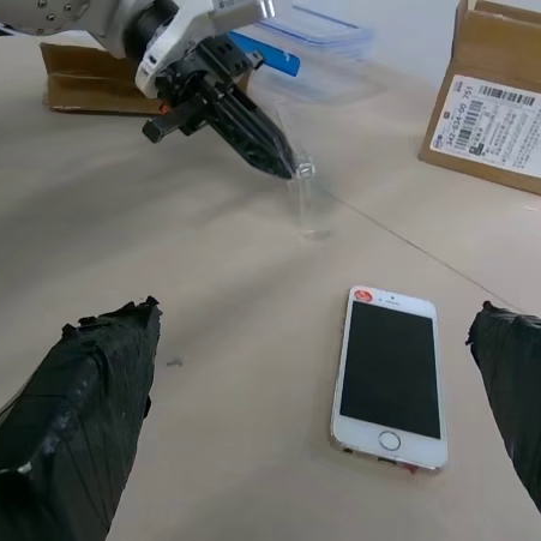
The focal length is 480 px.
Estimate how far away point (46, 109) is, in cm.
43.2
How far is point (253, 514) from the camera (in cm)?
18.7
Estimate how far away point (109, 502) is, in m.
0.07
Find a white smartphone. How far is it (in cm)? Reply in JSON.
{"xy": [388, 402], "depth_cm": 23.2}
